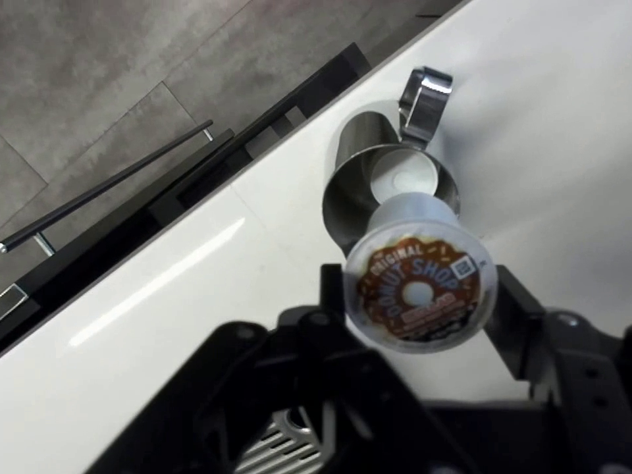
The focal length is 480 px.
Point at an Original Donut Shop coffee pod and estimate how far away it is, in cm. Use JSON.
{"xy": [420, 272], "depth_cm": 15.3}
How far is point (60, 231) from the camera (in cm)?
133.3
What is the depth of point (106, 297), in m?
0.379
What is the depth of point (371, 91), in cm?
29.0
